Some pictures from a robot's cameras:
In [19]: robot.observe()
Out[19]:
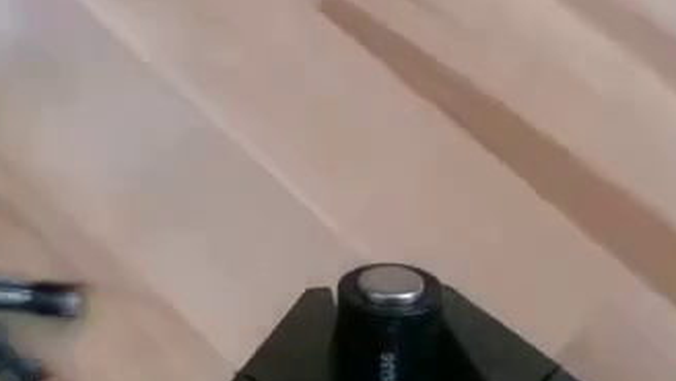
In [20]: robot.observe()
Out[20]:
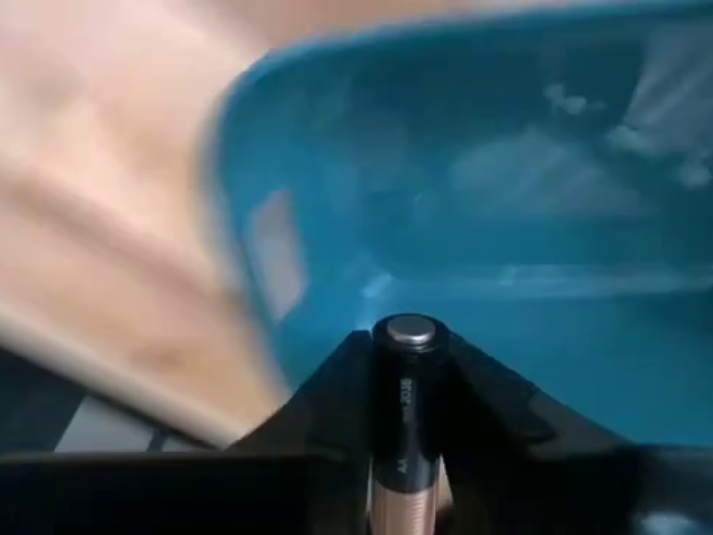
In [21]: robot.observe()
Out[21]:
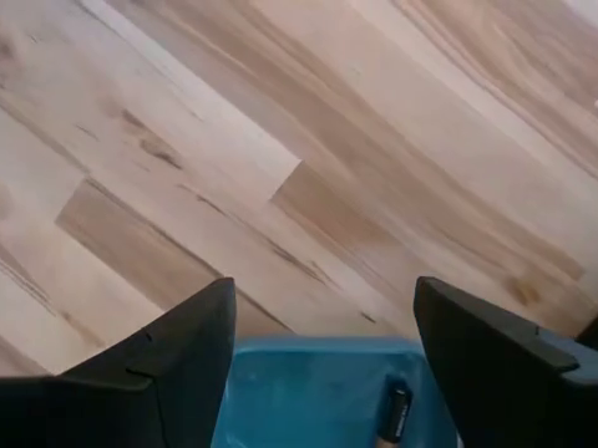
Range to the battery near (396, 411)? Estimated at 9.8 inches.
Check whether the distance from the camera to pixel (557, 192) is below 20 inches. Yes.
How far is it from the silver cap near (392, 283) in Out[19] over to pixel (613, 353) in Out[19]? About 4.3 inches.
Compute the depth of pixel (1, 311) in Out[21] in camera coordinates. Close to 10.6 inches.
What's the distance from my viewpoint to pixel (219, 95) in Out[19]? About 7.9 inches from the camera.
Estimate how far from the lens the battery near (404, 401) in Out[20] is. Around 3.4 inches.
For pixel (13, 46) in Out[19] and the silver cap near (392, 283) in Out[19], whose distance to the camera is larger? Pixel (13, 46) in Out[19].
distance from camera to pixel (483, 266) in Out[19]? Maybe 7.2 inches.
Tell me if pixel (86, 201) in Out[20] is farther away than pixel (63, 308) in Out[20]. No.
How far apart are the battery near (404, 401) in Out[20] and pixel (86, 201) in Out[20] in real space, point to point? Roughly 5.7 inches in a straight line.
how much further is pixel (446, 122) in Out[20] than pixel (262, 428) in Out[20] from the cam Pixel (446, 122) in Out[20] is farther by 3.0 inches.
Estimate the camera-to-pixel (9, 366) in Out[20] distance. Looks like 9.3 inches.
